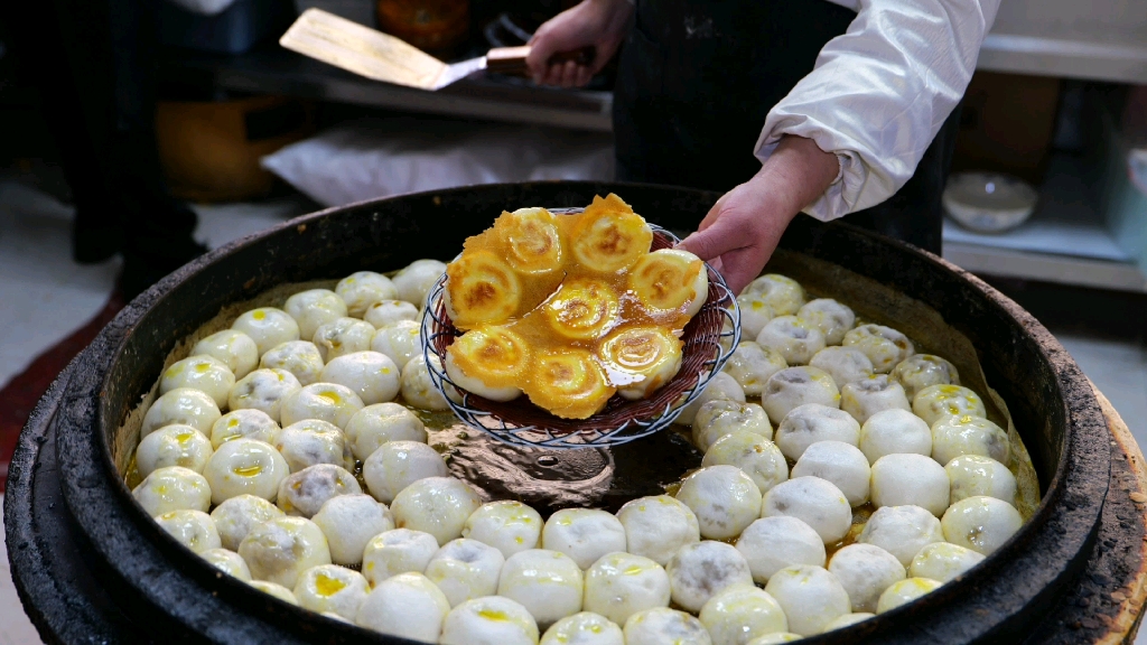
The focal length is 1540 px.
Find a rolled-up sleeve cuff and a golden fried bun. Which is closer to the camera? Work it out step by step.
Rolled-up sleeve cuff: pixel (826, 142), depth ≈ 123.3 cm
Golden fried bun: pixel (569, 383), depth ≈ 111.3 cm
Compare the depths: 111.3 < 123.3
Closer to the camera: golden fried bun
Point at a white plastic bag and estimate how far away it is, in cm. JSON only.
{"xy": [434, 158], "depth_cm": 221.7}
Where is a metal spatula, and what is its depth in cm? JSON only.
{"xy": [395, 53], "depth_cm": 154.5}
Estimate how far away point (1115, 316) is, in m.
2.19
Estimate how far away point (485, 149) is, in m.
2.24
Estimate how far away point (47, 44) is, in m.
2.17
